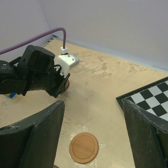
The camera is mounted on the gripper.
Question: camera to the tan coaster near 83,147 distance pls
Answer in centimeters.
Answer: 41.8 centimeters

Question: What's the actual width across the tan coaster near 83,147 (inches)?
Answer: 3.6 inches

